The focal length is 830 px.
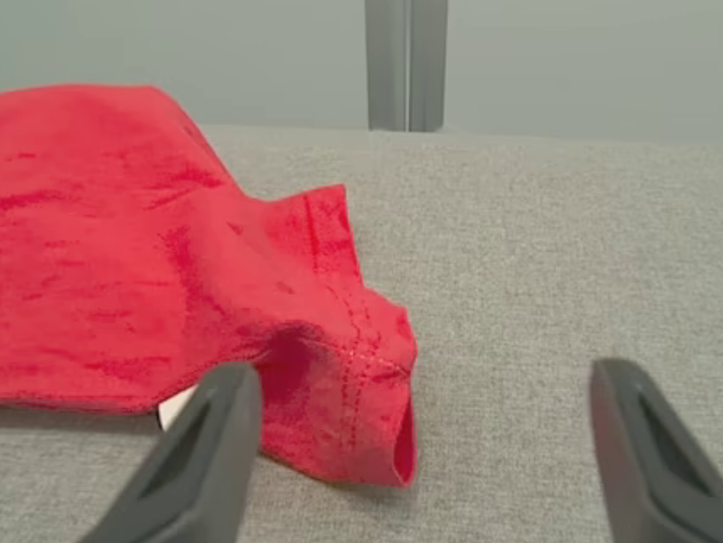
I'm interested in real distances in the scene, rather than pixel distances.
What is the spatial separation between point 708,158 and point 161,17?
53.2 cm

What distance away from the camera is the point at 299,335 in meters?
0.23

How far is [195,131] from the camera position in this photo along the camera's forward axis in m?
0.35

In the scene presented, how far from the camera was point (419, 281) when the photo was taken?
0.32 meters

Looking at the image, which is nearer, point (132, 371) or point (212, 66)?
point (132, 371)

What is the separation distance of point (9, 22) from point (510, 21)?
46.7 cm

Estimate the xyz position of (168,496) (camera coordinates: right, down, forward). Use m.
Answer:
(-0.019, 0.023, 0.084)

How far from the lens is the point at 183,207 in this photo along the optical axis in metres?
0.30

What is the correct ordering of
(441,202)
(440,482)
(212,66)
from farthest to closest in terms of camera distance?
(212,66) > (441,202) > (440,482)

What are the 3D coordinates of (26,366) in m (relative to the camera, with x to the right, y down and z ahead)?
(-0.102, 0.029, 0.255)

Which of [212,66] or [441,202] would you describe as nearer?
[441,202]

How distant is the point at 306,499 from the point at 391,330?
0.05 metres

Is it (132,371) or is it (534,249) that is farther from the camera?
(534,249)

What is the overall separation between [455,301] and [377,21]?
51.3 cm

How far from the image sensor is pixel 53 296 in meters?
0.27

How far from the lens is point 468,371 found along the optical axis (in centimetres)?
27.5

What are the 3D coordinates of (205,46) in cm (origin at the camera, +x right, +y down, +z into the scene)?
(-14.5, -20.8, 79.3)

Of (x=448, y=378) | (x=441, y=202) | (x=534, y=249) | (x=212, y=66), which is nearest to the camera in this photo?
(x=448, y=378)

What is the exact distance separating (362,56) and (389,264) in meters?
0.49

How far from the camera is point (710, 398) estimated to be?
0.26 m

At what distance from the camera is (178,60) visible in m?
0.80

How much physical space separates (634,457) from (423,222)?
0.919 feet

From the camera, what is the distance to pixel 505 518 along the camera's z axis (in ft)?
0.74
